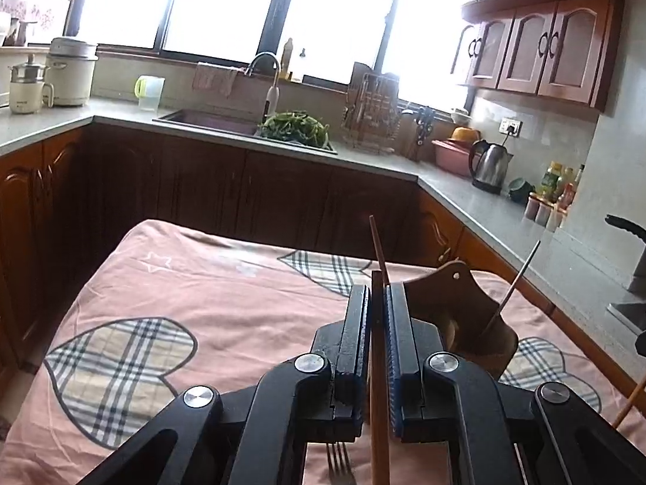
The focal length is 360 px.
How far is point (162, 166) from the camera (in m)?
1.278
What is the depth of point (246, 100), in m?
1.768
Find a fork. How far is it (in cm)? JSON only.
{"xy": [343, 482], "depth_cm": 26.4}
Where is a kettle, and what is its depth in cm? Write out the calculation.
Position in the image: (490, 159)
Edge pixels: (469, 159), (506, 172)
Size in pixels = √((506 − 469)² + (172 − 159)²) = 39 px
Real size ≈ 18.8 cm
Distance = focal length × real size / size in pixels = 360 × 18.8 / 39 = 173.5 cm
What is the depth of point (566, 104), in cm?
127.1
